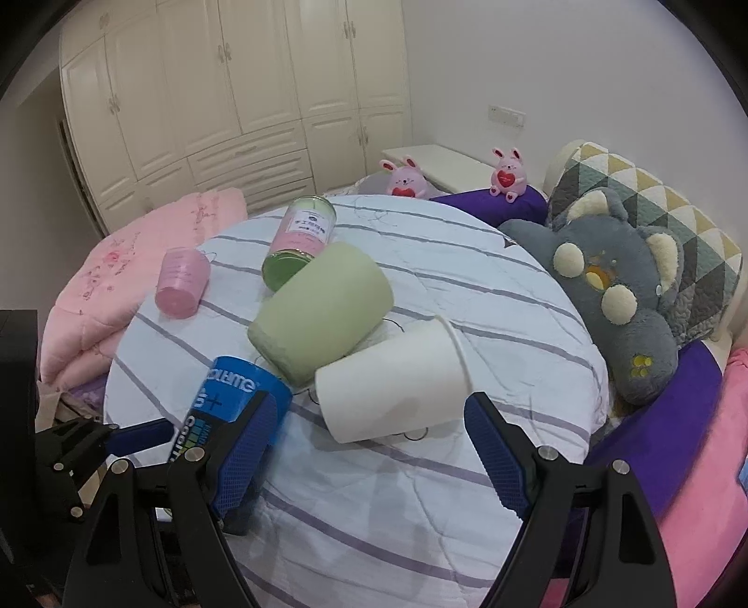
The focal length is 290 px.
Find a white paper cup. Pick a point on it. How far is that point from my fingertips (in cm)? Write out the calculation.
Where the fingertips would meet: at (371, 400), depth ~ 12.9 cm
White paper cup: at (409, 383), depth ~ 15.4 cm
Ahead = object depth - fingertip depth = 15.4 - 12.9 = 2.5 cm
Right of the fingertips ~ 2.1 cm
Down from the fingertips ~ -0.3 cm
Straight-line distance = sqrt(ahead**2 + right**2 + down**2) = sqrt(2.5**2 + 2.1**2 + (-0.3)**2) = 3.3 cm
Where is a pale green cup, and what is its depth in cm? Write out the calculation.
Pixel: (331, 305)
Edge pixels: (270, 361), (375, 263)
Size in the image = sqrt((375 - 270)**2 + (361 - 263)**2) = 144 px
True size ~ 10.4 cm
Depth = focal length * true size / size in the image = 290 * 10.4 / 144 = 20.9 cm
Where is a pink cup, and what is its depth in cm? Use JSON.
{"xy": [185, 269], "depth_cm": 28.0}
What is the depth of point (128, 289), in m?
0.651
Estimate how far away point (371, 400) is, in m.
0.157
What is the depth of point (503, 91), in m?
0.896
